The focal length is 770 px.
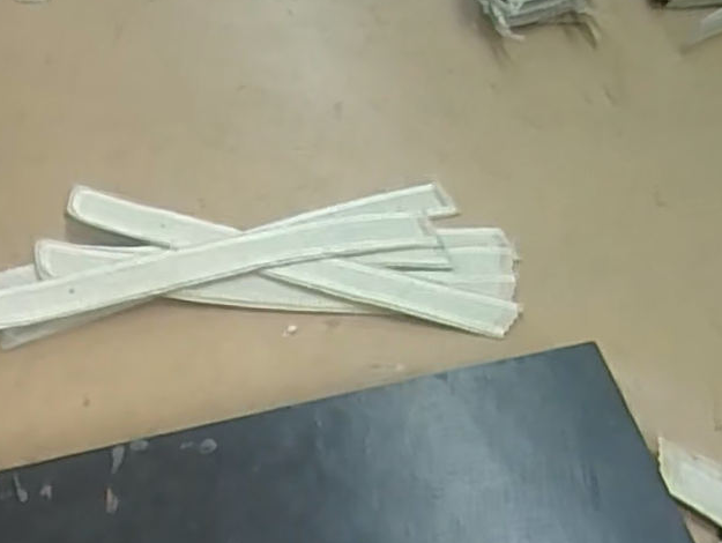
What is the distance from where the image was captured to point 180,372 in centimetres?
28.5

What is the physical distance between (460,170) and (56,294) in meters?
0.180

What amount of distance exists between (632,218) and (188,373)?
7.66 inches

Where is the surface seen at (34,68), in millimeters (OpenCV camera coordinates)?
(-171, -106, 398)

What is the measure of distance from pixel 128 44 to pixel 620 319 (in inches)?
11.20

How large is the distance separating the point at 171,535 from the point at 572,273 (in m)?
0.182

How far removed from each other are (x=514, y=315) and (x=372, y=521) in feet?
0.350

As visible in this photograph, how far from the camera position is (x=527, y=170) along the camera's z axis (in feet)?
1.133

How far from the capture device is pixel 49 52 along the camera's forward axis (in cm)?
40.5

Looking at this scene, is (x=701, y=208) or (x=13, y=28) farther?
(x=13, y=28)

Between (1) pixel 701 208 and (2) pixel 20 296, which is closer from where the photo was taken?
(2) pixel 20 296

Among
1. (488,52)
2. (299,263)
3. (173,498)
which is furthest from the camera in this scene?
(488,52)

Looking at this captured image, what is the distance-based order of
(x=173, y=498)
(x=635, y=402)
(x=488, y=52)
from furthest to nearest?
(x=488, y=52), (x=635, y=402), (x=173, y=498)

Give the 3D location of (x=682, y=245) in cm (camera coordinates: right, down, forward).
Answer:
(13.5, -1.1, 32.2)

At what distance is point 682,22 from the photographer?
1.374 ft

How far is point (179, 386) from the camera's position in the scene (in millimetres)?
282

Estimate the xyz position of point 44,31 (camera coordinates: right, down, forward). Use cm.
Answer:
(-17.2, -13.0, 41.4)

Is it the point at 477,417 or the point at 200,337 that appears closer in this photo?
the point at 477,417

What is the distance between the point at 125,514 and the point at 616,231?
0.721 feet

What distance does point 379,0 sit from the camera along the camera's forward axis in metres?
0.429

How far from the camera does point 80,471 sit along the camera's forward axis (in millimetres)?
239

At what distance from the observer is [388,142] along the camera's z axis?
366 millimetres

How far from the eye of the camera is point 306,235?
315mm
